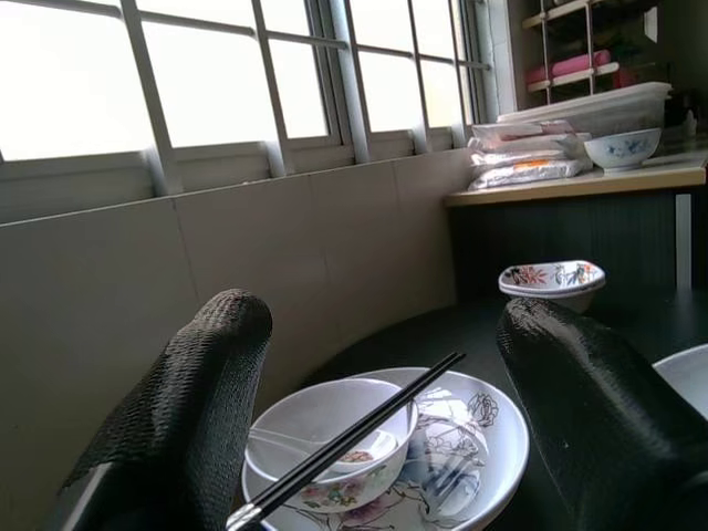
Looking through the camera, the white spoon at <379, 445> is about 14.0 in away.
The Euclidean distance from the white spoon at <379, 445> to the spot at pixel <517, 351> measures 11.5 in.
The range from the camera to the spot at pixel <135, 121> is 19.8 in.
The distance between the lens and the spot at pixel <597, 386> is 2.6 in.
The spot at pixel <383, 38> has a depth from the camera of 34.4 in.
